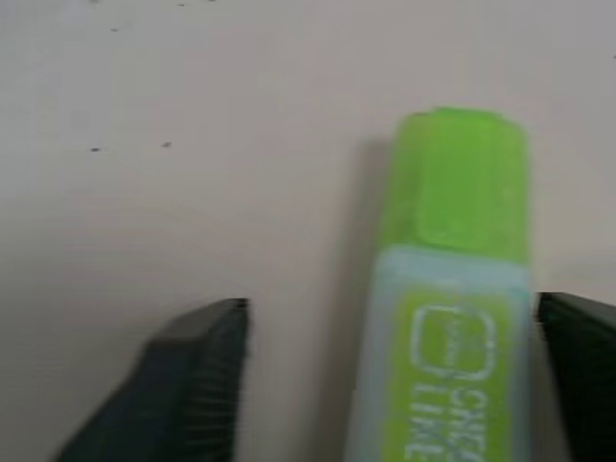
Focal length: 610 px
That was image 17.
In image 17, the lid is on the right.
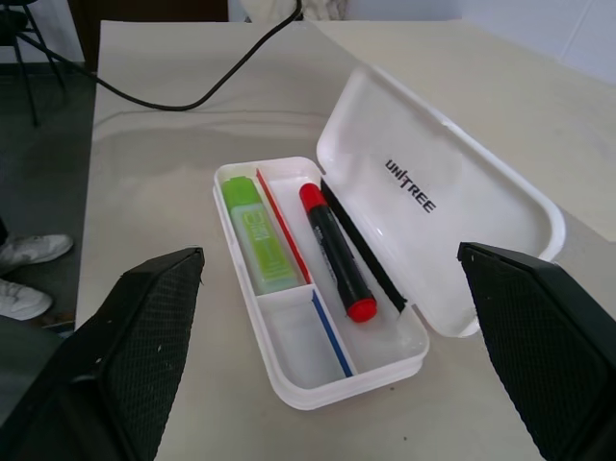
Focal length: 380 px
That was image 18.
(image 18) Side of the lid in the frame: right.
